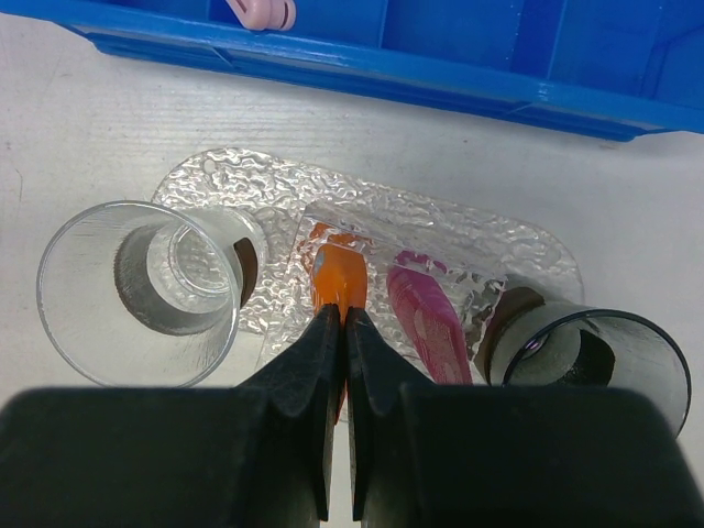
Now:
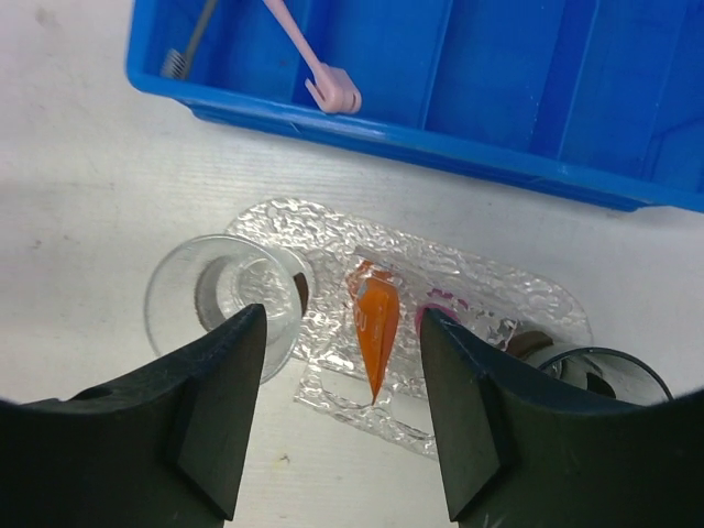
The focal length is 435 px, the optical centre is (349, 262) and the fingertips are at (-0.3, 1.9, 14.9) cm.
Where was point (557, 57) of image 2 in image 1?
out of view
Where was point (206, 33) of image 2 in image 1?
out of view
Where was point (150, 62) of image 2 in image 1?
out of view
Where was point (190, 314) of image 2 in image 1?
[111, 299]
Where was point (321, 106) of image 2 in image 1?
[242, 20]
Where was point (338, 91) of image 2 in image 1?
[263, 0]
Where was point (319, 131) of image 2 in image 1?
[256, 61]
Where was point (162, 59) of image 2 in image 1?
out of view
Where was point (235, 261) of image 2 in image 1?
[166, 229]
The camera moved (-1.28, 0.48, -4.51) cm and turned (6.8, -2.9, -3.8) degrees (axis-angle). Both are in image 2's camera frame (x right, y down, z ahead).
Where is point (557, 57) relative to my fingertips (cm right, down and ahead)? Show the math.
Same point in image 1: out of view, so can't triangulate
Estimated depth ~ 29.5 cm
Right of the camera ~ 14.3 cm
Down from the camera ~ -14.1 cm
Offset = (right, down, depth) - fingertips = (14.3, -14.1, 29.5) - (-0.3, 1.9, 14.9) = (14.6, -16.0, 14.6) cm
Would closing now pinch that exact spot? no
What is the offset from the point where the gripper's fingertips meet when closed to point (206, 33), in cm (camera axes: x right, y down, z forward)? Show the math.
Same point in image 1: out of view, so can't triangulate
Estimated depth ~ 29.9 cm
Right of the camera ~ -10.0 cm
Down from the camera ~ -15.9 cm
Offset = (right, down, depth) - fingertips = (-10.0, -15.9, 29.9) - (-0.3, 1.9, 14.9) = (-9.7, -17.8, 15.0) cm
Would closing now pinch that exact spot? no
